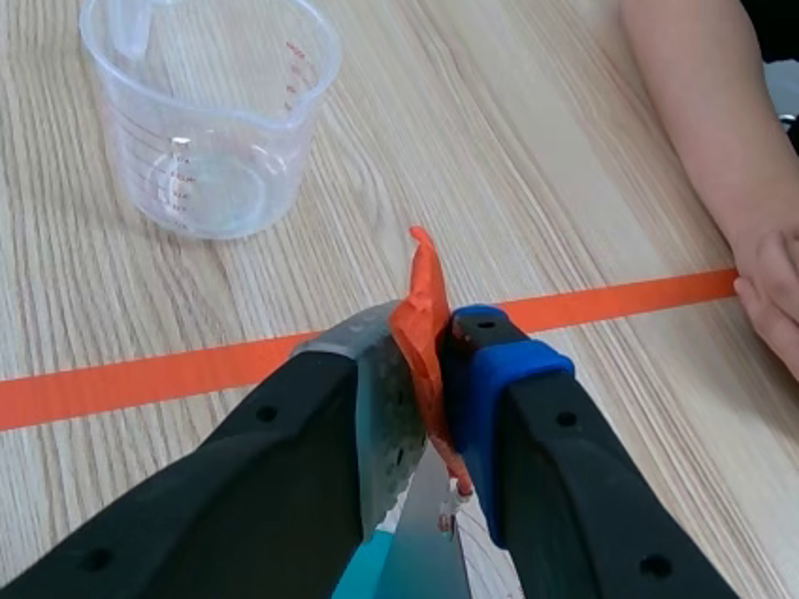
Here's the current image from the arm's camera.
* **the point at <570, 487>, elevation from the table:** 0.210m
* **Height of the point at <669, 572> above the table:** 0.217m
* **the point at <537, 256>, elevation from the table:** 0.000m
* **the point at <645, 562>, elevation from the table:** 0.216m
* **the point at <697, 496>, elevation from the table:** 0.000m
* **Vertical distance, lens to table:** 0.275m
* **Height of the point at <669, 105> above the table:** 0.021m
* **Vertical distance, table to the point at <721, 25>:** 0.064m
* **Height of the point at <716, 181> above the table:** 0.026m
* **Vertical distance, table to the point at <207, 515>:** 0.202m
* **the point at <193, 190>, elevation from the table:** 0.040m
